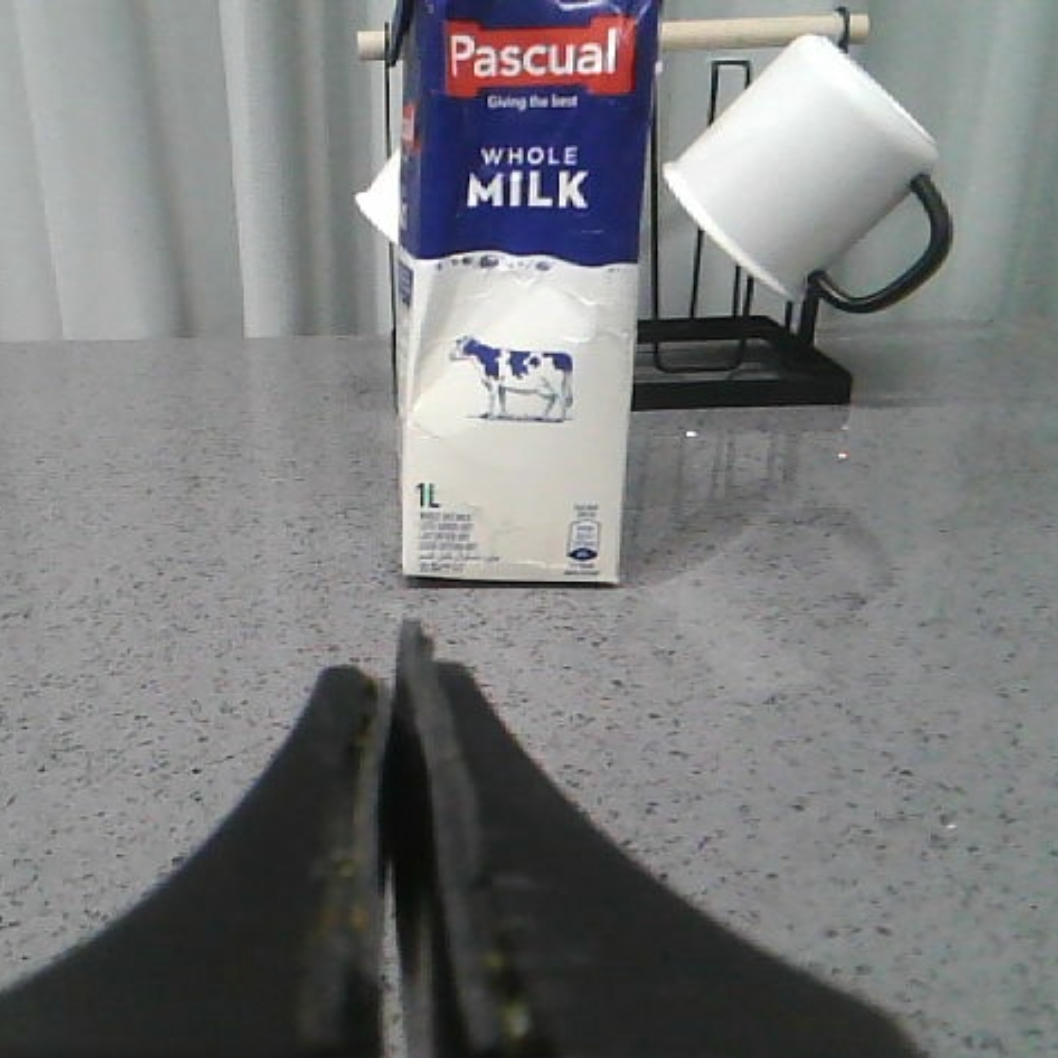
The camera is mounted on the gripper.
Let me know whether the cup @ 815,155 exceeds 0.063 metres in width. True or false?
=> true
